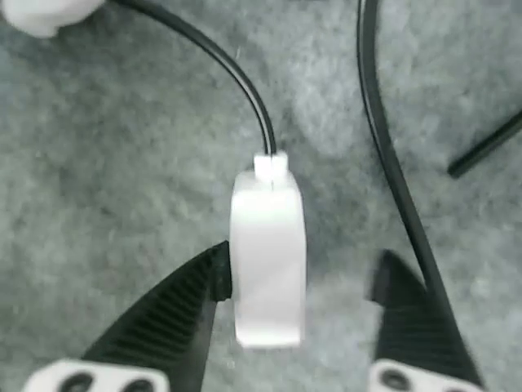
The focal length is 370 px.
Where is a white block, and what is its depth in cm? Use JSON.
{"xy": [268, 261], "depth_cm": 10.2}
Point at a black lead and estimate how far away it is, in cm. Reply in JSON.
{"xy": [237, 77], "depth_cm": 10.1}
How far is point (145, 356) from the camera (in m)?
0.081
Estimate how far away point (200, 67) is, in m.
0.106
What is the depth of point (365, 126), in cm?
11.2
